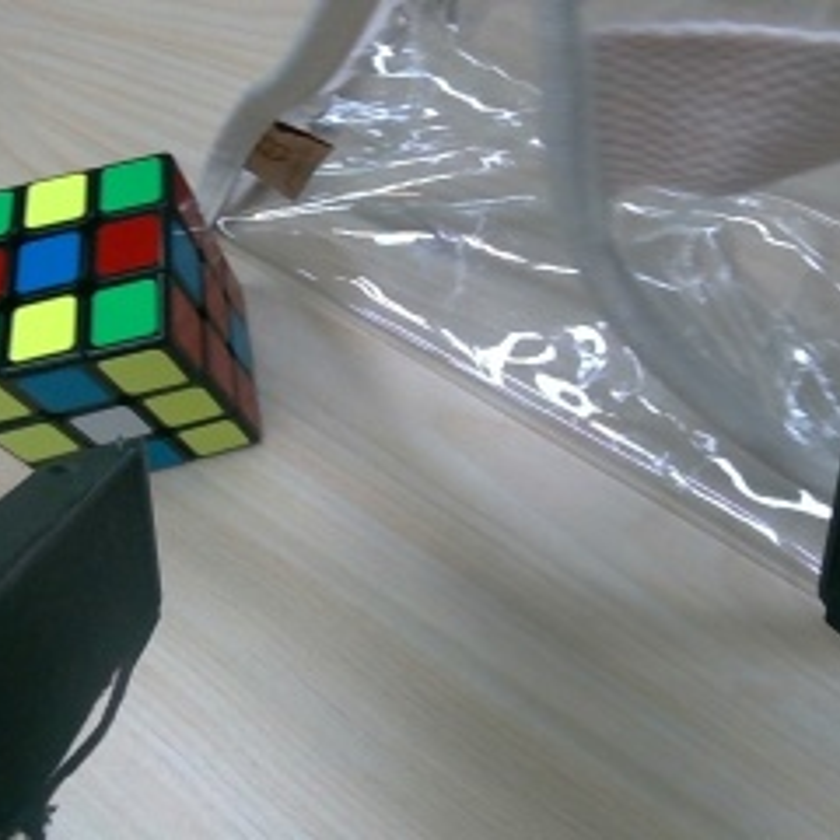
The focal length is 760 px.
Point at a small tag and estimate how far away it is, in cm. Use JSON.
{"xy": [288, 155], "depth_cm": 21.5}
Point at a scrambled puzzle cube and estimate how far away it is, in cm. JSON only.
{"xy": [89, 355], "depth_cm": 15.8}
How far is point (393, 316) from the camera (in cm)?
21.9
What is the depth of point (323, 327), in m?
0.222
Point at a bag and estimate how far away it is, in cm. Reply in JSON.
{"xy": [761, 229], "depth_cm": 21.4}
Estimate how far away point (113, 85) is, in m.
0.285
